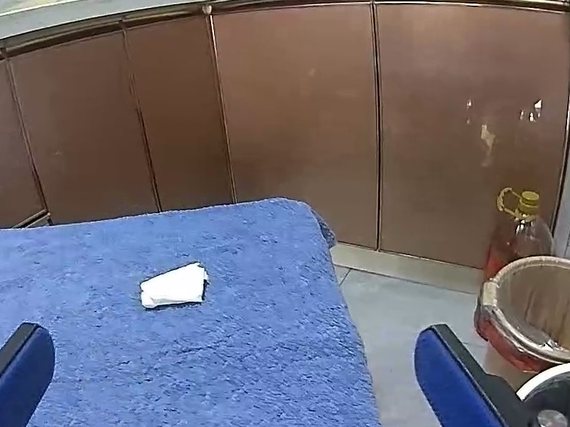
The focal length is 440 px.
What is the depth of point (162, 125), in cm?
103.2
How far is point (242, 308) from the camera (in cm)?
41.4
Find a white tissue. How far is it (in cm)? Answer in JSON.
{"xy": [184, 285], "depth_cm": 44.2}
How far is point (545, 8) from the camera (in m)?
0.64
